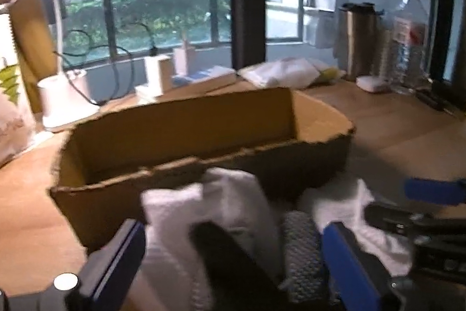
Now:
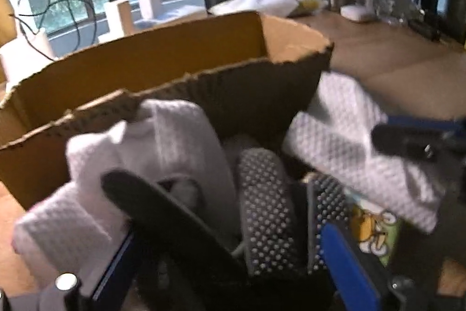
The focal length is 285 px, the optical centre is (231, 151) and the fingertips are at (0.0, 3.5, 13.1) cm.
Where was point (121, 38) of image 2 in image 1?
[172, 99]
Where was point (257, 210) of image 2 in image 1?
[298, 257]
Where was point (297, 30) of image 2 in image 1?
[324, 110]
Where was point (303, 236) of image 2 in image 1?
[328, 277]
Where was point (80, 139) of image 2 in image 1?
[158, 192]
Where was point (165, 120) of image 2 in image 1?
[232, 187]
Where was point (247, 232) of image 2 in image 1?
[290, 273]
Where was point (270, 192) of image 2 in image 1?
[307, 245]
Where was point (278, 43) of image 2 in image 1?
[306, 118]
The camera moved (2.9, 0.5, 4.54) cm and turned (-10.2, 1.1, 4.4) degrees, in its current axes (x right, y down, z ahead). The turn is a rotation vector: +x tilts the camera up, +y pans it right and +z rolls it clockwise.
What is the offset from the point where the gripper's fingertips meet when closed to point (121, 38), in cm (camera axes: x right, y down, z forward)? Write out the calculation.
Match in image 1: (172, 99)
Lens distortion: too large to triangulate
Depth ≈ 24.1 cm
Right of the camera ≈ -10.4 cm
Down from the camera ≈ -10.8 cm
From the fingertips = (right, down, depth) - fingertips = (-10.4, -10.8, 24.1) - (0.0, 3.5, 13.1) = (-10.4, -14.3, 11.0) cm
Between the fingers? no
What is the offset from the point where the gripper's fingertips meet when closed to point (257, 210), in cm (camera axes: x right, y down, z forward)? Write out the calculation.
Match in image 1: (298, 257)
Lens distortion: too large to triangulate
Depth ≈ 12.3 cm
Right of the camera = (x - centre x) × depth / focal length = (257 - 231) × 12.3 / 285 = 1.1 cm
Down from the camera = (y - centre y) × depth / focal length = (210 - 151) × 12.3 / 285 = 2.5 cm
From the fingertips = (right, down, depth) - fingertips = (1.1, 2.5, 12.3) - (0.0, 3.5, 13.1) = (1.1, -1.0, -0.8) cm
Between the fingers? maybe
